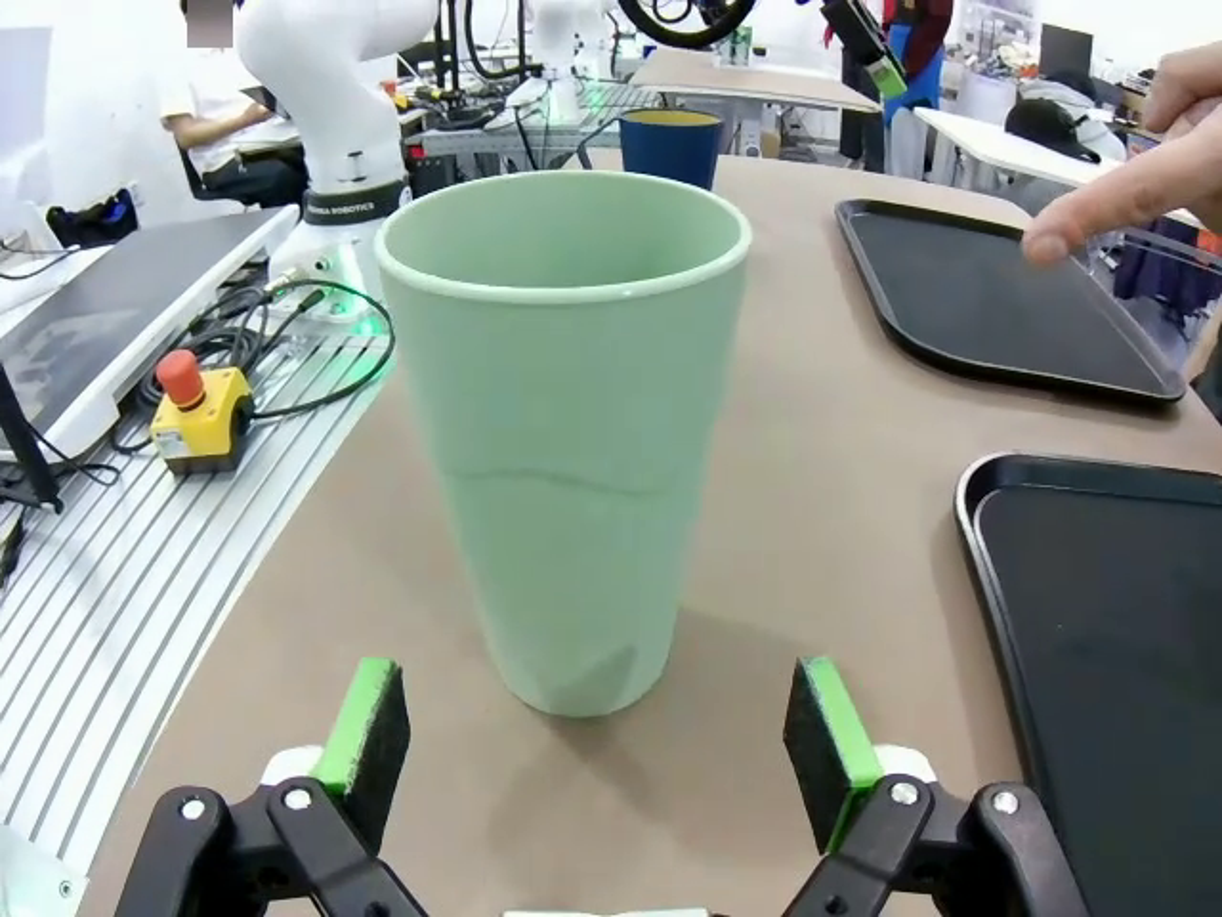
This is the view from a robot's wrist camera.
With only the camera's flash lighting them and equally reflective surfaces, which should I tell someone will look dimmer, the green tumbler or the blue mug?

the blue mug

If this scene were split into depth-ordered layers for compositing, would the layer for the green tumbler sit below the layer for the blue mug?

no

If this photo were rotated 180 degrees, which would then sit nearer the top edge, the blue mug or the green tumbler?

the green tumbler

